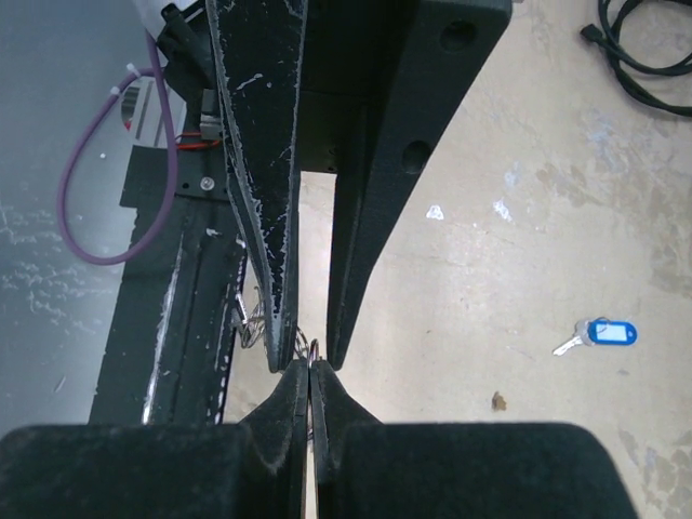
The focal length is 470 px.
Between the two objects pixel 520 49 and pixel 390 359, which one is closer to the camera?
pixel 390 359

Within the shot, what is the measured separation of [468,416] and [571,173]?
0.915 feet

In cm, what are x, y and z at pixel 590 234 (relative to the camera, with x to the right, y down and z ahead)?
(25.1, -2.6, 49.6)

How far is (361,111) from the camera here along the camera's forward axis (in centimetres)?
14.1

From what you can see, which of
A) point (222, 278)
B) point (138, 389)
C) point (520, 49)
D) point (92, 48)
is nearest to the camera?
point (138, 389)

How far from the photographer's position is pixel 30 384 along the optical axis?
15.31 inches

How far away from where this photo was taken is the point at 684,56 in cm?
57.1

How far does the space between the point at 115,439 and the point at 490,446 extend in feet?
0.10

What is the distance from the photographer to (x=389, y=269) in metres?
0.46

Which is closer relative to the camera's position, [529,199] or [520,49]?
[529,199]

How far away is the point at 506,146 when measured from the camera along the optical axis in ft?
1.68

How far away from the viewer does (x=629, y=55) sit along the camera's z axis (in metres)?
0.56

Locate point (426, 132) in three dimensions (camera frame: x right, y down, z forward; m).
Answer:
(0.021, -0.033, 0.125)

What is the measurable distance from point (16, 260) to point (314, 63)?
417 mm

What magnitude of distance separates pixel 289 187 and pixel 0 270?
41.7 centimetres

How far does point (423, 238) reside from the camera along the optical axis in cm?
47.5

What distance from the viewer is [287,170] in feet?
0.41

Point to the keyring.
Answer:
[313,348]
